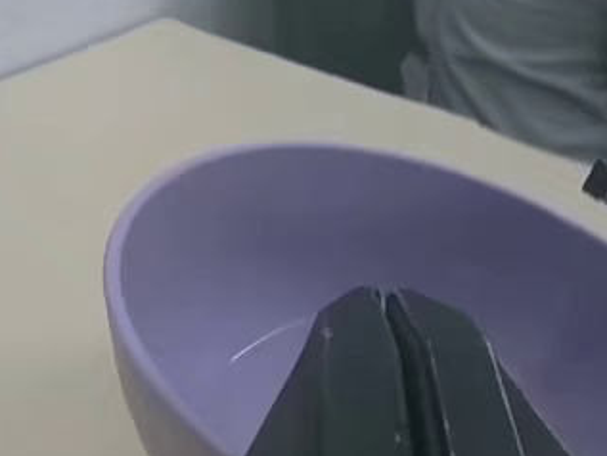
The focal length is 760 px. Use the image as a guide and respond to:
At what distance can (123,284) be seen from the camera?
0.156 meters

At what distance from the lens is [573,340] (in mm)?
212

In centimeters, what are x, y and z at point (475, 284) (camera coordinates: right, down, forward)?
(5.2, 1.7, 22.7)

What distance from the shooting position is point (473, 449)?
6.3 cm

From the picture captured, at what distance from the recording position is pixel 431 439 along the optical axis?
64mm

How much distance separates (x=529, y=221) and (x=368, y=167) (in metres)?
0.051

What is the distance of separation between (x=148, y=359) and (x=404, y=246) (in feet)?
0.372

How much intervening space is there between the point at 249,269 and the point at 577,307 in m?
0.095

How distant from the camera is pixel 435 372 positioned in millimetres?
69

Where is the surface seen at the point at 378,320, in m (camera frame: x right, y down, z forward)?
(0.008, 0.010, 0.079)

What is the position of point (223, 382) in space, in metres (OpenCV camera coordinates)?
(-0.020, 0.040, 0.191)

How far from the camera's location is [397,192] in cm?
22.5

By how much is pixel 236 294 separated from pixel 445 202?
69 mm

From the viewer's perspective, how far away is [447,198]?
0.226 meters

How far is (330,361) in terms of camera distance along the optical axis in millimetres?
72

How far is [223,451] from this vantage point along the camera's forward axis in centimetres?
11.1
